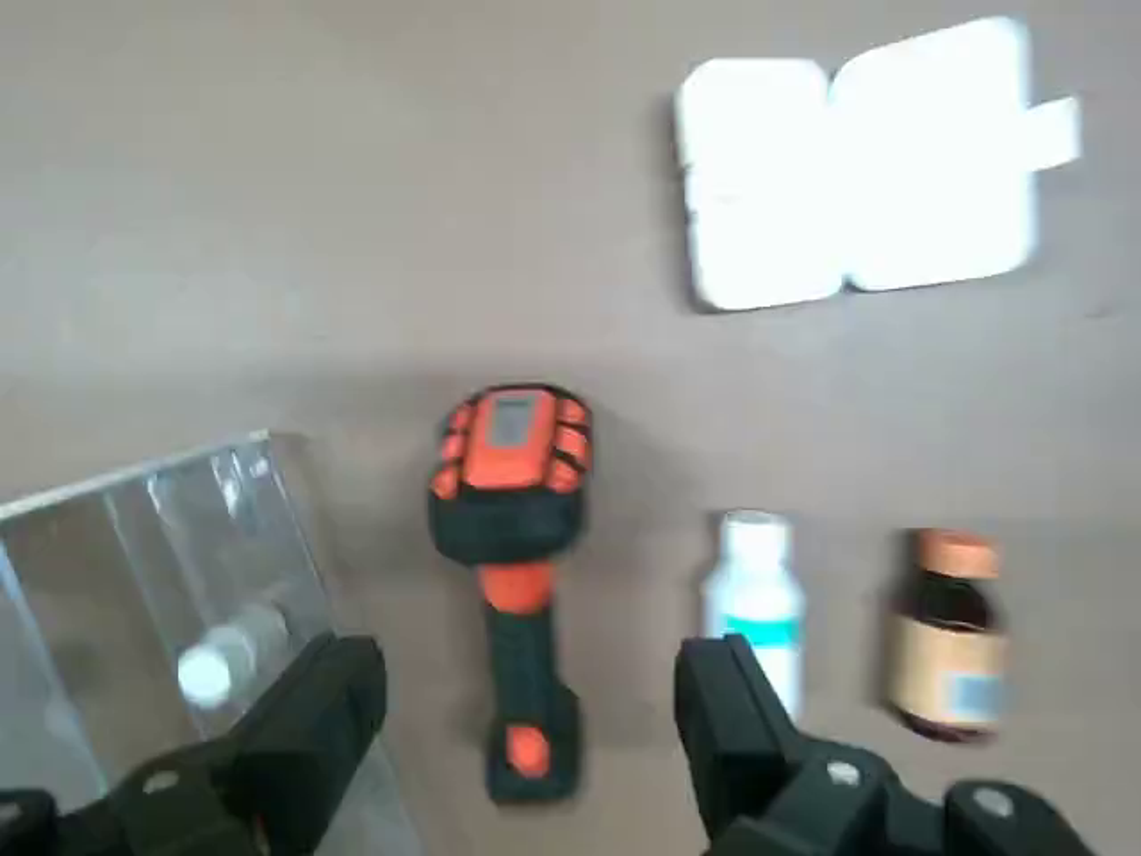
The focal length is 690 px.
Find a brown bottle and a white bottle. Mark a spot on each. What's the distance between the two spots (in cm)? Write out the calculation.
Brown bottle: at (952, 646), depth ~ 32.9 cm
White bottle: at (758, 601), depth ~ 33.0 cm
Gap in the image plane ~ 9.6 cm
Depth gap = 33.0 - 32.9 = 0.1 cm
Distance = sqrt(gap in the image plane**2 + depth gap**2) = sqrt(9.6**2 + 0.1**2) = 9.6 cm
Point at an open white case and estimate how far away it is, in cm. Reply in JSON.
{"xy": [856, 161], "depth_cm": 32.0}
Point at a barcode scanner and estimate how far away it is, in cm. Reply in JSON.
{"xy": [517, 589], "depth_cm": 28.8}
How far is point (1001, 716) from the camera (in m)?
0.373
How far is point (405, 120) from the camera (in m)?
0.344
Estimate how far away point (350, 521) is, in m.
0.376
